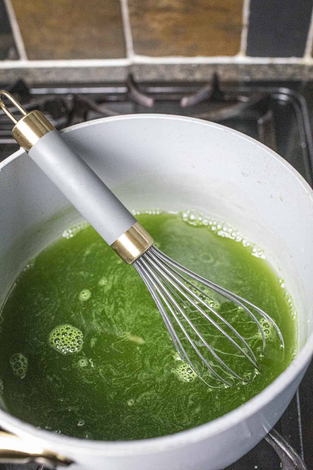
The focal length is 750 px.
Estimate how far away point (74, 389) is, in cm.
55.3
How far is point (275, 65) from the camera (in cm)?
76.0
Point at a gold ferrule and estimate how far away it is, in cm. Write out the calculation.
Pixel: (133, 243)
Edge pixels: (119, 256), (146, 230)
Size in the image = sqrt((146 - 119)^2 + (256 - 230)^2) = 37 px
Real size: about 2.6 cm
Distance from the camera = focal length * real size / size in the image = 750 * 2.6 / 37 = 52.7 cm
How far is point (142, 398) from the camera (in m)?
0.543
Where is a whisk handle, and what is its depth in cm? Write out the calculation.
Pixel: (82, 186)
Edge pixels: (39, 139), (123, 232)
Size in the image = sqrt((123 - 39)^2 + (232 - 139)^2) = 125 px
Real size: about 9.0 cm
Distance from the camera = focal length * real size / size in the image = 750 * 9.0 / 125 = 54.0 cm
